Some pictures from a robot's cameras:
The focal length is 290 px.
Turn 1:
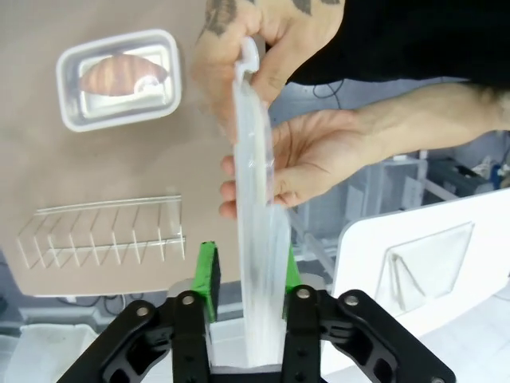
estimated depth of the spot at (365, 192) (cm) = 153.6
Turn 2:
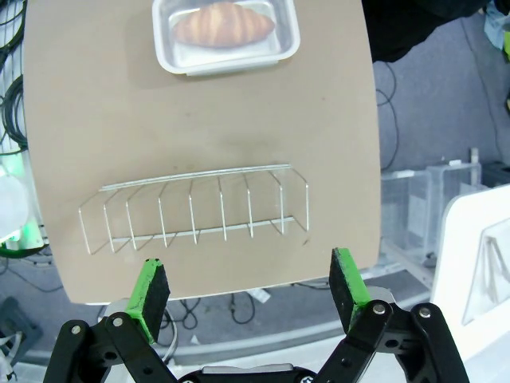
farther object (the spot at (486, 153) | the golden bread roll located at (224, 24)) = spot at (486, 153)
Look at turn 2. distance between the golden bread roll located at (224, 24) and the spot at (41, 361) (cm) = 228.7
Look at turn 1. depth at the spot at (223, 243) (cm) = 56.6
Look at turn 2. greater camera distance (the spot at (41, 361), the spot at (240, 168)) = spot at (41, 361)
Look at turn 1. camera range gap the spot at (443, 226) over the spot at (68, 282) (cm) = 20.1
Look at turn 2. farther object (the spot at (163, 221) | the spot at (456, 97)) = spot at (456, 97)
